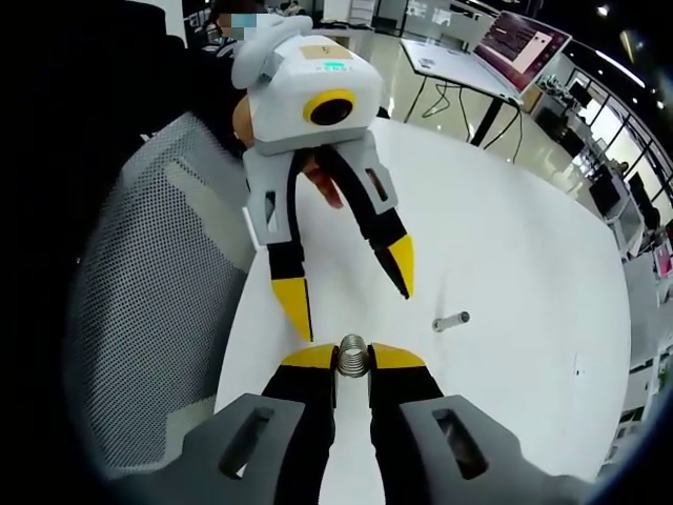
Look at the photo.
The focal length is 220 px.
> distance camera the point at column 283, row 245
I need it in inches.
about 5.4 inches
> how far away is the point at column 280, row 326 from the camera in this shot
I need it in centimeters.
about 22.0 centimeters
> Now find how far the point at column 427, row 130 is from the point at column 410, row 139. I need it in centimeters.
about 6.9 centimeters
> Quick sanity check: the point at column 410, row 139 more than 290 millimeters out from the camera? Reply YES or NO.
YES
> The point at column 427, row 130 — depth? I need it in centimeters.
about 41.2 centimeters
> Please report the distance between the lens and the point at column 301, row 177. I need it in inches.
about 12.5 inches
